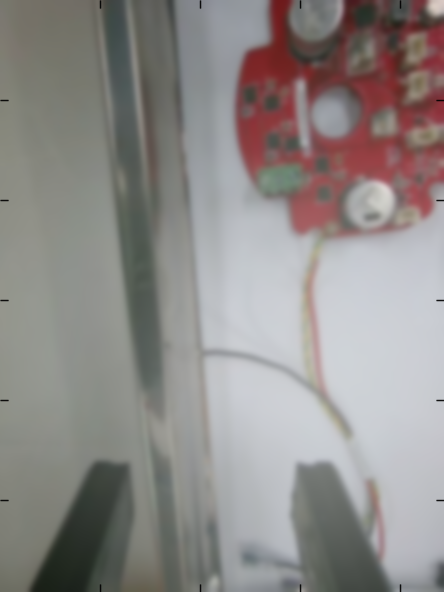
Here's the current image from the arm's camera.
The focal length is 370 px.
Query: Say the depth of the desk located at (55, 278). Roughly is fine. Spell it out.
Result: sixteen centimetres
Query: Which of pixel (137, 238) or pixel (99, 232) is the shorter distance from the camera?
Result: pixel (137, 238)
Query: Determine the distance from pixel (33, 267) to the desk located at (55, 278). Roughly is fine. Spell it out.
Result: one centimetre
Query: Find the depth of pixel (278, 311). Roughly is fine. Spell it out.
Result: sixteen centimetres
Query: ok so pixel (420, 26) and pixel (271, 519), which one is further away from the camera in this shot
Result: pixel (271, 519)
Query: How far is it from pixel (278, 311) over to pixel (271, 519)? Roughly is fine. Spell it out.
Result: eleven centimetres
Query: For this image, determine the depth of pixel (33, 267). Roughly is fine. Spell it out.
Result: sixteen centimetres
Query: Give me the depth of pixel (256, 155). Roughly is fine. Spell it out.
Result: fourteen centimetres
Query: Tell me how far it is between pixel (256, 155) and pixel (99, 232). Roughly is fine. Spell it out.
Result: seven centimetres
